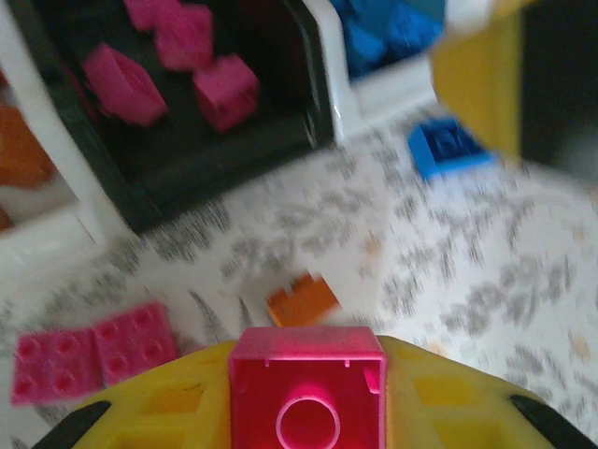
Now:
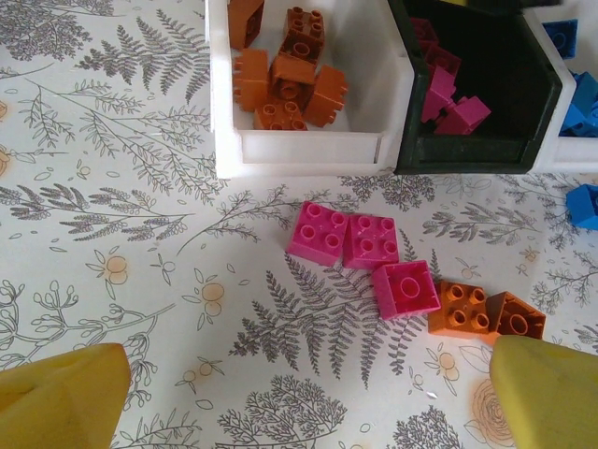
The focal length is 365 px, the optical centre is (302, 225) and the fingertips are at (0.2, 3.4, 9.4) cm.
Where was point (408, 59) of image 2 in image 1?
[44, 91]
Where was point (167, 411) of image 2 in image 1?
out of view
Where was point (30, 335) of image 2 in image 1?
out of view
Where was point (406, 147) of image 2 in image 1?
[123, 208]
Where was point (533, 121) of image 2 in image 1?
[305, 83]
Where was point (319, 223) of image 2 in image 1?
[41, 361]
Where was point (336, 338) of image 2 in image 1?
out of view
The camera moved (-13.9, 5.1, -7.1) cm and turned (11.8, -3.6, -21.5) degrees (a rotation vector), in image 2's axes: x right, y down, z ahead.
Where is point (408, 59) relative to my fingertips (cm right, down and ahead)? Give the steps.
Same point in image 1: (44, 91)
Lens distortion: small
Without the rotation = (44, 91) rotated by (-11.8, 3.6, 21.5) degrees = (139, 102)
Disparity in x = 139 − 408 = -269 px
Pixels from centre = 139 − 302 = -163 px
Depth = (focal length × move right − pixels from centre × move ahead) ÷ disparity = (365 × (-13.9) − (-163) × (-7.1)) ÷ (-269) = (-5073.5 − 1157.3) ÷ (-269) = -6230.8 ÷ (-269) = 23.2 cm
Right of the camera = (x − centre x) × depth ÷ focal length = (408 − 302) × 23.2 ÷ 365 = 6.7 cm
Down from the camera = (y − centre y) × depth ÷ focal length = (59 − 225) × 23.2 ÷ 365 = -10.6 cm
Offset = (right, down, depth) − fingertips = (6.7, -10.6, 23.2) − (0.2, 3.4, 9.4) = (6.5, -14.0, 13.8) cm
Between the fingers? no
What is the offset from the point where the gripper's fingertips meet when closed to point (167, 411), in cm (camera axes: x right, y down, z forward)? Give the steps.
Same point in image 1: out of view, so can't triangulate
Depth ≈ 18.8 cm
Right of the camera = (x − centre x) × depth ÷ focal length = (167 − 302) × 18.8 ÷ 365 = -7.0 cm
Down from the camera = (y − centre y) × depth ÷ focal length = (411 − 225) × 18.8 ÷ 365 = 9.6 cm
Offset = (right, down, depth) − fingertips = (-7.0, 9.6, 18.8) − (0.2, 3.4, 9.4) = (-7.2, 6.2, 9.4) cm
Between the fingers? no
